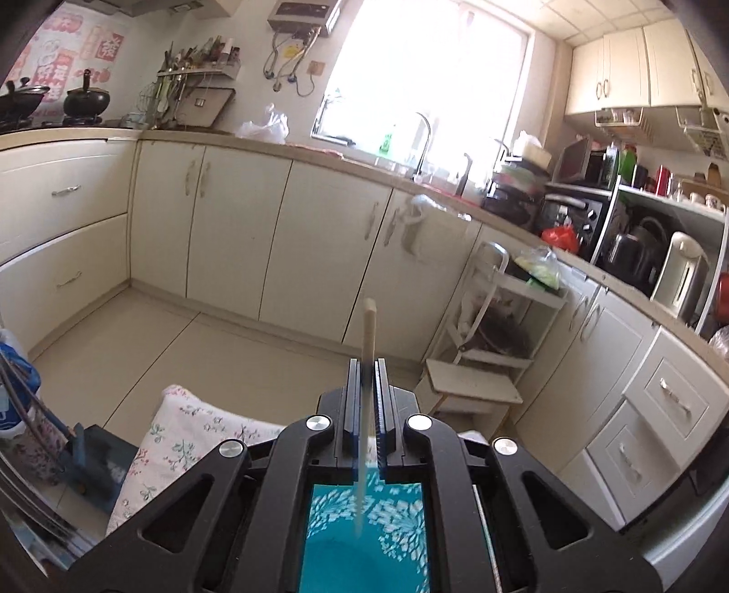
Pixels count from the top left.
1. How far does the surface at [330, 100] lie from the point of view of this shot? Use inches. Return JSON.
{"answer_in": 49.3}
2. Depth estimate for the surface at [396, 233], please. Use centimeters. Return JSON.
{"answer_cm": 100.3}
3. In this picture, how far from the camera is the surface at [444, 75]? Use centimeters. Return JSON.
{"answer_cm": 120.4}
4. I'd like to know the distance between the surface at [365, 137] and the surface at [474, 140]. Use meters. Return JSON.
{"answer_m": 0.631}
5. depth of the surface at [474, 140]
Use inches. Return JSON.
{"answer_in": 53.2}
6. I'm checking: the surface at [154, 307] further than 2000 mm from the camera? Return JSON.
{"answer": false}
